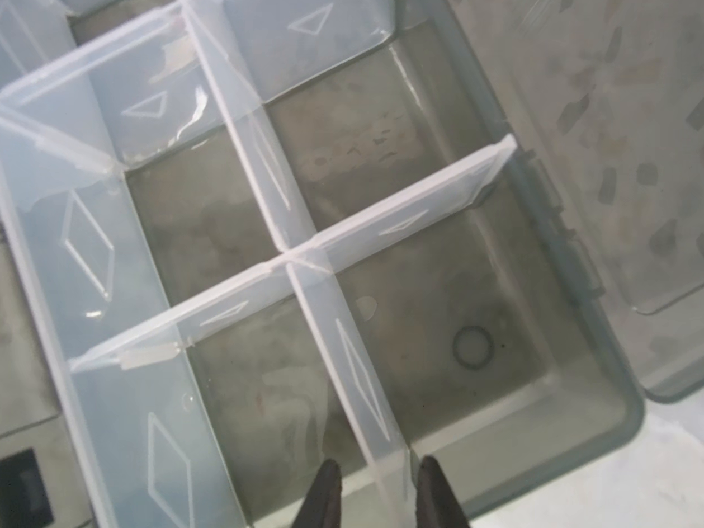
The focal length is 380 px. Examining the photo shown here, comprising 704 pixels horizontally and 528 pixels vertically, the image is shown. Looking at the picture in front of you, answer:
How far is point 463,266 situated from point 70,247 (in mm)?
128

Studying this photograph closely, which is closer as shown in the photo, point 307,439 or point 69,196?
point 69,196

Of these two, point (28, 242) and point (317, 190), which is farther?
point (317, 190)

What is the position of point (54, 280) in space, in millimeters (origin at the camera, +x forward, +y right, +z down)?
(109, -80, 4)

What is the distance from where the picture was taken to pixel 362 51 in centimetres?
15.6

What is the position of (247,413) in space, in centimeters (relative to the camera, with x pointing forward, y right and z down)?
(15.1, -4.0, 5.5)

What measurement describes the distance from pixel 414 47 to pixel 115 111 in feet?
0.368

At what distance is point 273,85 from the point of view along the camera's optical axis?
153mm

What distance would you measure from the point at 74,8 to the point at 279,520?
205mm

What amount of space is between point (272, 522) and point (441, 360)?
86mm

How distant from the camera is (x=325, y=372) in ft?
0.486

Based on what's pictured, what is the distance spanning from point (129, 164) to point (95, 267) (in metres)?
0.052

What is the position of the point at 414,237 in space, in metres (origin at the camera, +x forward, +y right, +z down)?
(0.147, 0.025, -0.009)

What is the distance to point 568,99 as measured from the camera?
144 millimetres

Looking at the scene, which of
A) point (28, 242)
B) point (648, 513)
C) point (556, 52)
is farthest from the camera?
point (556, 52)

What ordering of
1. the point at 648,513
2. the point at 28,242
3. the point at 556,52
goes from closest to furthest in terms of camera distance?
the point at 28,242
the point at 648,513
the point at 556,52

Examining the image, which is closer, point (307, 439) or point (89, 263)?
point (89, 263)

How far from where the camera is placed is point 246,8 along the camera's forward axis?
0.380ft

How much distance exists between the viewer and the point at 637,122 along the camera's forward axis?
5.50 inches

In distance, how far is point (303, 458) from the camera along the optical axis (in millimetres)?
146

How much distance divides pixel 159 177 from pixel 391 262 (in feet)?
0.334

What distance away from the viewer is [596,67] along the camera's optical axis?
0.473 feet

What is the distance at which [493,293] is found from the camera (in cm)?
14.2
